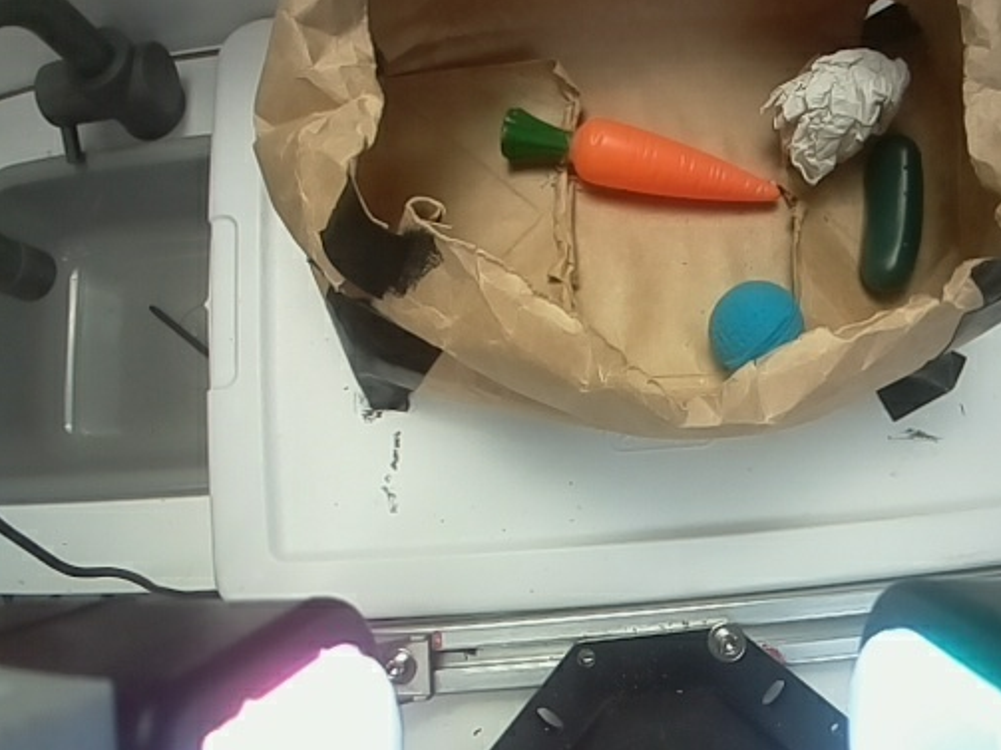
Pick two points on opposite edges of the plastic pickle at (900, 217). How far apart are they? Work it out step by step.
Actual span ≈ 2.4 cm
Opposite edges: (864, 216), (921, 219)
Span in pixels = √((921 - 864)² + (219 - 216)²) = 57 px
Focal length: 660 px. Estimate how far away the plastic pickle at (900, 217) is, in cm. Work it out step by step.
Distance from the camera = focal length · actual span / span in pixels = 660 · 2.4 / 57 = 27.8 cm
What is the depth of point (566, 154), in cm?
29.4
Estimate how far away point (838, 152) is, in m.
0.272
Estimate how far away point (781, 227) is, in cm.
30.0
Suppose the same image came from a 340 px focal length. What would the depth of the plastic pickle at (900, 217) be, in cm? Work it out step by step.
Distance from the camera = focal length · actual span / span in pixels = 340 · 2.4 / 57 = 14.3 cm
